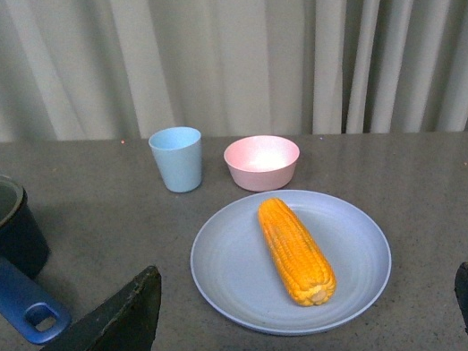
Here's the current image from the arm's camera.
A curtain drawn across the picture starting from the right side would cover which first, the corn or the pale blue cup?
the corn
If the pale blue cup shifted slightly right in the frame, would the horizontal distance between the pale blue cup and the corn shrink?
yes
Which is safer from a crop that removes the bottom part of the photo, the pale blue cup or the corn?
the pale blue cup
